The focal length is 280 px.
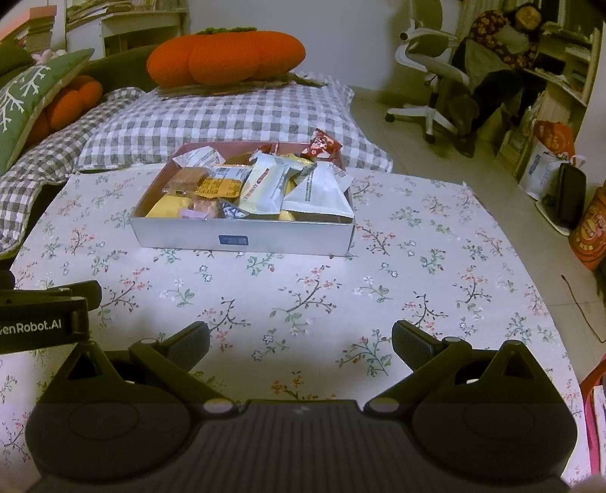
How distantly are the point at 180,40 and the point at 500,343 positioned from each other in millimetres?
779

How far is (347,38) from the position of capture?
1596 mm

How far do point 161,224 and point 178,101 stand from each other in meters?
0.36

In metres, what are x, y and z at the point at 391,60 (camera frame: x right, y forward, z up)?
(0.699, 1.686, 1.508)

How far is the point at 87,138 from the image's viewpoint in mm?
443

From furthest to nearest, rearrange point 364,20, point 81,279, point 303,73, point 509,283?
1. point 364,20
2. point 303,73
3. point 509,283
4. point 81,279

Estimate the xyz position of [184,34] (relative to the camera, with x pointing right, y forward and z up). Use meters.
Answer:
(-0.872, 1.491, 1.683)

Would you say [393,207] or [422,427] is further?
[393,207]

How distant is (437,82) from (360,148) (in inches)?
60.26

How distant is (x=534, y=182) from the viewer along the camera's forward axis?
1129 mm

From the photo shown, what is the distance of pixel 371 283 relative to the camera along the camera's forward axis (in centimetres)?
28.8

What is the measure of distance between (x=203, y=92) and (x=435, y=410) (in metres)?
0.63

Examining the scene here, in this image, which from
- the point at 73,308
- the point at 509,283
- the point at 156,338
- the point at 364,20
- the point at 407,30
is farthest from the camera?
the point at 364,20

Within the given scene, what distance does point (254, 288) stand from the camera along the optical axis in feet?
0.90

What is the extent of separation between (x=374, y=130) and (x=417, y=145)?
0.26 meters

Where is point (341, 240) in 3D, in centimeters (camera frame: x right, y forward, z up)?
(4.4, 29.3, 1.8)

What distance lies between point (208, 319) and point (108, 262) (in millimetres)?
156

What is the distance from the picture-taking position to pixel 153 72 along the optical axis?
43.9 cm

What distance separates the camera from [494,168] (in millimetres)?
1378

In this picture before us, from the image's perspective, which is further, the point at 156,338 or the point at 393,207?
the point at 393,207

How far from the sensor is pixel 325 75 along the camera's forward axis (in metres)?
0.74

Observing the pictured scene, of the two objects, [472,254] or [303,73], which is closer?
[472,254]

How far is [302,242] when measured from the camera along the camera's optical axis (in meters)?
0.30
